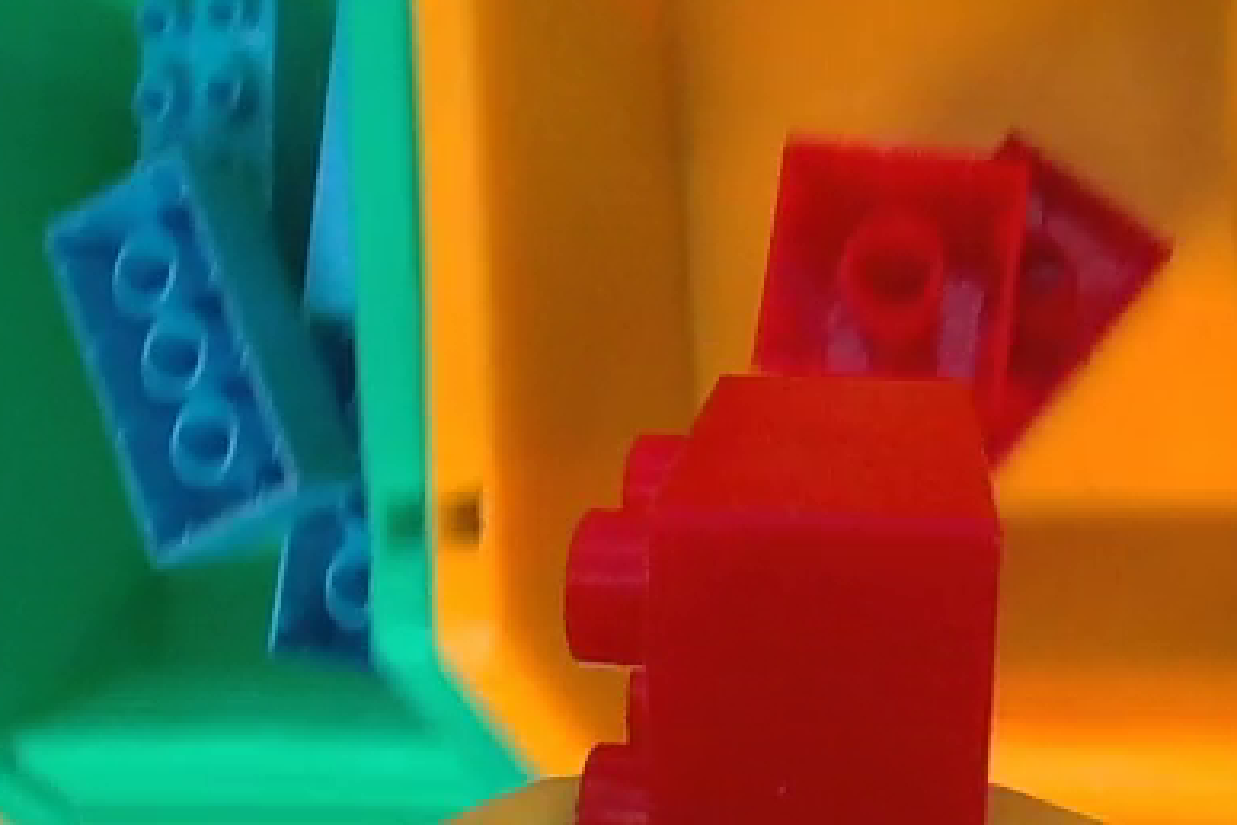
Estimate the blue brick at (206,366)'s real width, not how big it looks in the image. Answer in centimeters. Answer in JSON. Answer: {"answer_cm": 3.6}
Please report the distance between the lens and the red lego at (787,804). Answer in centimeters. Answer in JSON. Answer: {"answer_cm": 6.6}
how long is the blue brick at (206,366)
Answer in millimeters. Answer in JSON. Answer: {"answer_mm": 68}
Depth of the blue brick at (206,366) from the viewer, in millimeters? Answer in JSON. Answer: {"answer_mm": 212}
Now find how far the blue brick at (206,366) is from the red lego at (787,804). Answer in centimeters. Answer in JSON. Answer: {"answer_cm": 17.7}
